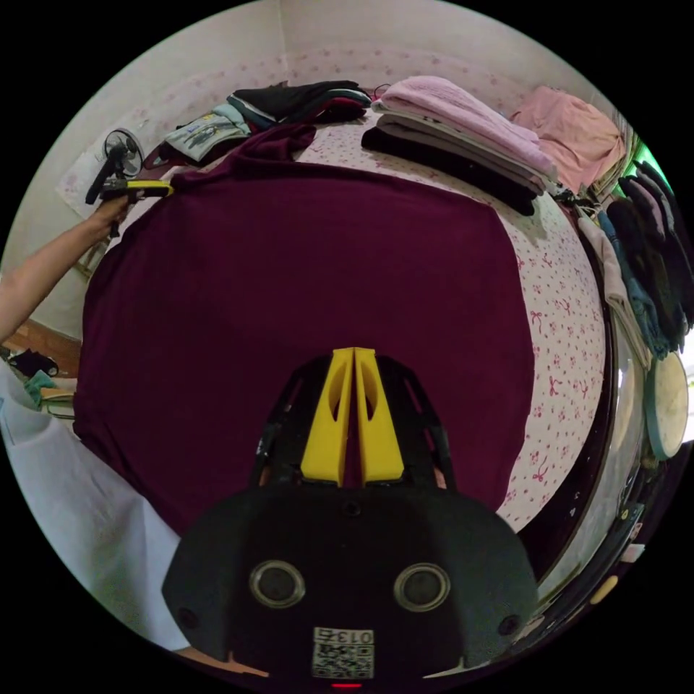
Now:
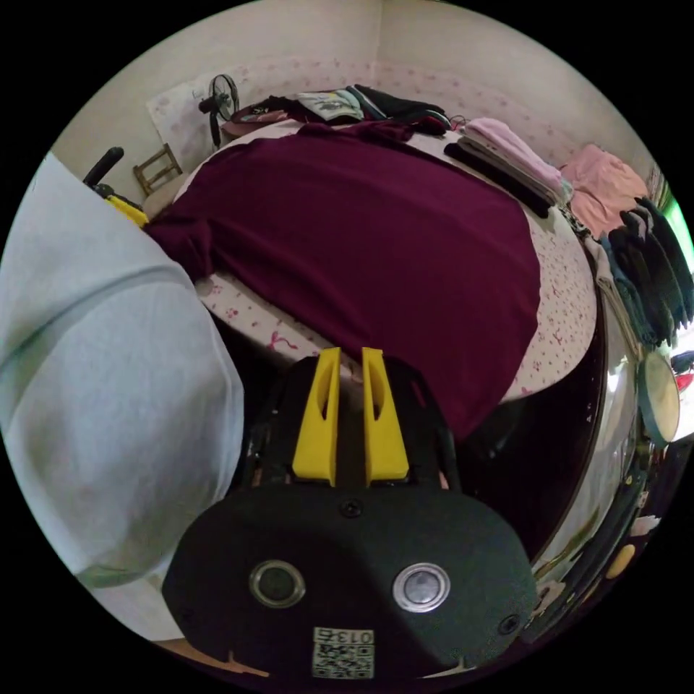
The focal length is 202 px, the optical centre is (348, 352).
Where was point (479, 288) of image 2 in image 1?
hidden
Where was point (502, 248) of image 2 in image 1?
[465, 373]
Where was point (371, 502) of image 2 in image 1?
on the gripper
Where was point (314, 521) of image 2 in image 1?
on the gripper
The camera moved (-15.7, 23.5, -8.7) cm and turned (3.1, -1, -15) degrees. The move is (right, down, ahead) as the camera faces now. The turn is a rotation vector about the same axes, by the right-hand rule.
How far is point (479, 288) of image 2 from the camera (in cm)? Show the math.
Same point in image 1: hidden, so can't triangulate
Estimated depth ≈ 22.8 cm
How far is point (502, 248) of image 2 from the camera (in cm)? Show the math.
Same point in image 1: (465, 373)
Lens distortion: too large to triangulate
Estimated depth ≈ 25.8 cm
